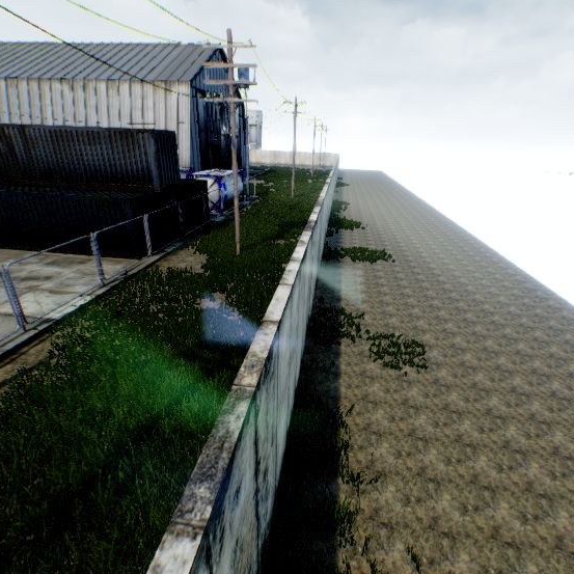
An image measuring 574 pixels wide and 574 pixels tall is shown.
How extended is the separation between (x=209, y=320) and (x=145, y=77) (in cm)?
4100

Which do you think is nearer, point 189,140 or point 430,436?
point 430,436

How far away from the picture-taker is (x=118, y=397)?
7562 mm

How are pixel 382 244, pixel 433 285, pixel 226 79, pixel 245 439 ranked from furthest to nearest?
pixel 226 79, pixel 382 244, pixel 433 285, pixel 245 439

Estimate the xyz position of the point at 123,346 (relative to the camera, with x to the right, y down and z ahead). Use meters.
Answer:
(-4.85, 1.77, 9.89)

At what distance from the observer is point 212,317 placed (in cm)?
1181

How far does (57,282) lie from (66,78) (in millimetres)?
40160

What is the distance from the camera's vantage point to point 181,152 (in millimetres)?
40435

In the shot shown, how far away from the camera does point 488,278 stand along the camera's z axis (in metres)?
16.5

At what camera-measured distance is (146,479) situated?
5869 millimetres

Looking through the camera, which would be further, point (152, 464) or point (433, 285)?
point (433, 285)

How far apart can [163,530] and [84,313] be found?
9.03m

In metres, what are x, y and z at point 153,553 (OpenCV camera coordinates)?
(-1.96, 3.91, 4.75)

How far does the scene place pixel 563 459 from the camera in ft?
22.1

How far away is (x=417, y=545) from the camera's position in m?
5.18

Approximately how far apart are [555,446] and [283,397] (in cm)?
642

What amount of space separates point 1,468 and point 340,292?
1174cm

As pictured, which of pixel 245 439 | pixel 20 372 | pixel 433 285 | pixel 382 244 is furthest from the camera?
pixel 382 244

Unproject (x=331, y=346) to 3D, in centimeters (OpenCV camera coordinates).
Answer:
(144, 191, 1051)

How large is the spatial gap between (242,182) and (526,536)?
33.0 meters

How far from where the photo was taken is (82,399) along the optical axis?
759cm

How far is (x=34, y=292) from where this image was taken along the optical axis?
13.2 metres

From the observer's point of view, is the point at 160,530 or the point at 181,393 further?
the point at 181,393
